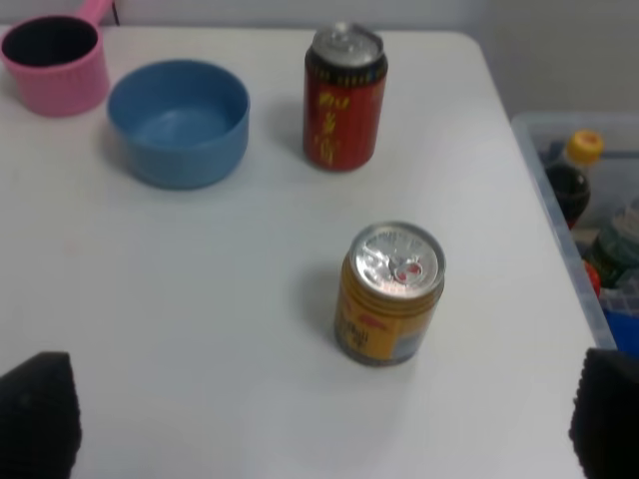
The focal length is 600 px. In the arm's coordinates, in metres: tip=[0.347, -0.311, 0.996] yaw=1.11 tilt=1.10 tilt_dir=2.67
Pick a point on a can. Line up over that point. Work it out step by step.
Can: pixel (346, 64)
Going straight down, the gripper lands: below the picture
Offset right in the picture ≈ 0.022 m
Offset up in the picture ≈ 0.339 m
Picture right, in the arm's axes = (cos(yaw), sin(yaw)) = (cos(1.11), sin(1.11)) = (0.445, 0.896)
Picture up, in the arm's axes = (-sin(yaw), cos(yaw)) = (-0.896, 0.445)
Move = offset right × picture right + offset up × picture up = 0.022 × (0.445, 0.896) + 0.339 × (-0.896, 0.445) = (-0.294, 0.171) m
New position = tip + move = (0.347, -0.311) + (-0.294, 0.171) = (0.053, -0.140) m
Distance to move = √((-0.294)² + 0.171²) = 0.340 m
Lined up before moving (within 0.02 m)? 0.340 ≥ 0.02, so no
